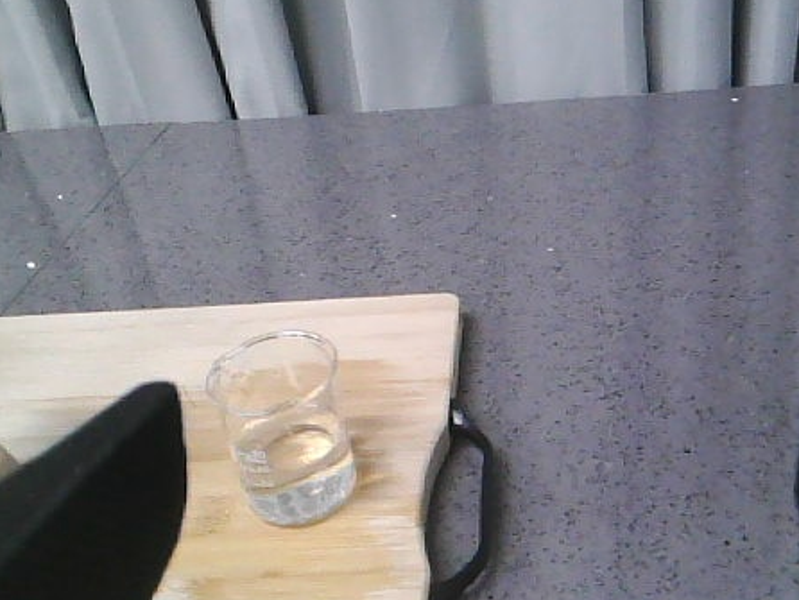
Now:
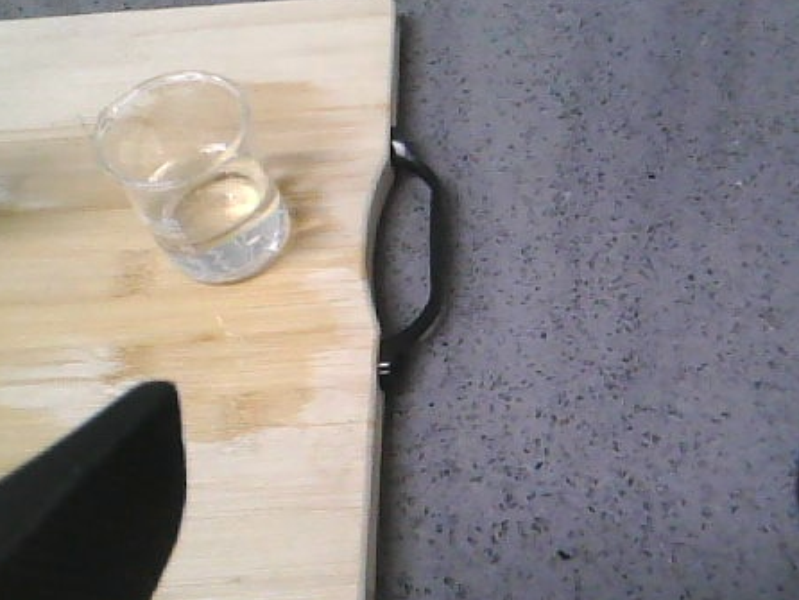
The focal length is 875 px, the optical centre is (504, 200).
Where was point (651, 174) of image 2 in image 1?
[686, 449]
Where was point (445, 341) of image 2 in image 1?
[491, 594]
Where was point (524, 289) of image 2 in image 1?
[567, 548]
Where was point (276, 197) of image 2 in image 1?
[348, 452]
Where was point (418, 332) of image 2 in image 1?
[465, 581]
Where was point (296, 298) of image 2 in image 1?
[356, 542]
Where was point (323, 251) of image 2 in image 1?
[383, 501]
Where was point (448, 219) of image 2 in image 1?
[498, 483]
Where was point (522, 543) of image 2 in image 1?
out of view
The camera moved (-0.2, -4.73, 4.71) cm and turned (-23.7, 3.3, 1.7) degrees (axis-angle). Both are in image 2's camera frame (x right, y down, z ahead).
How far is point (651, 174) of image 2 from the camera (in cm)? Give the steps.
In image 1: (686, 449)
Lens distortion: small
Corrected for the turn = (686, 449) rotated by (23.7, -3.3, -1.7) degrees = (631, 75)
Parallax in y = 75 - 174 = -99 px
Pixels from centre = 75 - 200 = -125 px
Depth = (focal length * move down - pixels from centre * move ahead) / parallax = (875 * (-4.73) - (-125) * 4.71) / (-99) = (-4138.75 - (-588.75)) / (-99) = -3550 / (-99) = 35.9 cm
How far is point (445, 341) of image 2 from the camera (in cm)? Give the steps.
In image 1: (491, 594)
Lens distortion: small
Corrected for the turn = (491, 594) rotated by (23.7, -3.3, -1.7) degrees = (449, 210)
Parallax in y = 210 - 341 = -131 px
Pixels from centre = 210 - 200 = 10 px
Depth = (focal length * move down - pixels from centre * move ahead) / parallax = (875 * (-4.73) - 10 * 4.71) / (-131) = (-4138.75 - 47.1) / (-131) = -4185.85 / (-131) = 32.0 cm
